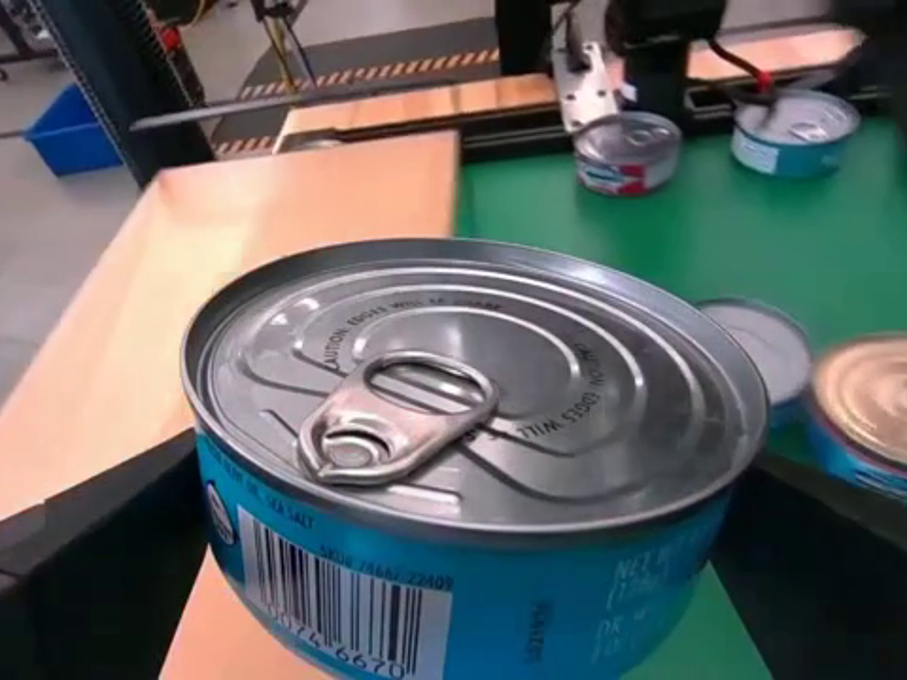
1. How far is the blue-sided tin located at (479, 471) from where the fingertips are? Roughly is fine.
4 cm.
